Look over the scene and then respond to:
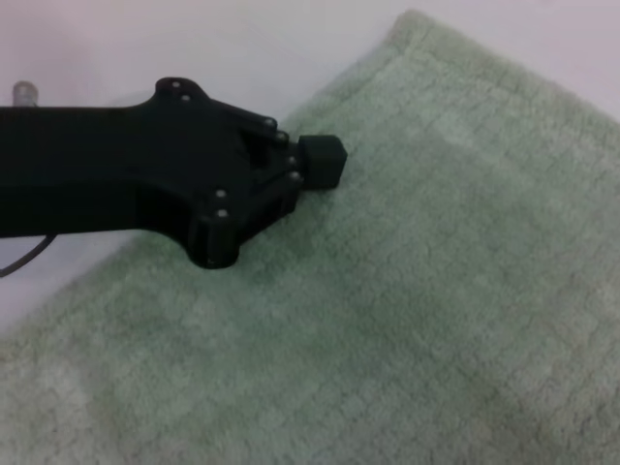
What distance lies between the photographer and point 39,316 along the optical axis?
245mm

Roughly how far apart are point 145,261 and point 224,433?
0.270 feet

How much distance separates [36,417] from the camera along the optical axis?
223mm

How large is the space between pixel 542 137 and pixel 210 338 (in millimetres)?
170

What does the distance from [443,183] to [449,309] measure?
6.1 centimetres

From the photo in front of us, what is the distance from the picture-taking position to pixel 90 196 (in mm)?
196

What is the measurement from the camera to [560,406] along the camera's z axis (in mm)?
209

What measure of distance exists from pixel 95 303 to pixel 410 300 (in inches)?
5.09

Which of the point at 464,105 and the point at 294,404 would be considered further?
the point at 464,105

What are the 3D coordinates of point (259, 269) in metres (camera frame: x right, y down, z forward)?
(-0.024, 0.015, 0.245)

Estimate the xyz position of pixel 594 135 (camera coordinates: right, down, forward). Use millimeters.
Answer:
(123, -44, 263)

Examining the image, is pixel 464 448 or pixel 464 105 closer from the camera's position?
pixel 464 448

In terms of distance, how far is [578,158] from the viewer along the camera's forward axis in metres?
0.259

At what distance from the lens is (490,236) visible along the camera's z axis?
0.800 feet

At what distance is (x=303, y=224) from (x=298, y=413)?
8.0cm

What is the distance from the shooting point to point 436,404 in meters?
0.212

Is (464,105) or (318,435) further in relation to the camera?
(464,105)

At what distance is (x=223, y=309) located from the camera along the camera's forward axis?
0.780 ft

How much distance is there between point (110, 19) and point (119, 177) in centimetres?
17.7

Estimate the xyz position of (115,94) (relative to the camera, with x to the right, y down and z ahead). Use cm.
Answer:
(-10.4, -7.2, 30.6)

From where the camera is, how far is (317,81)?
29.8cm
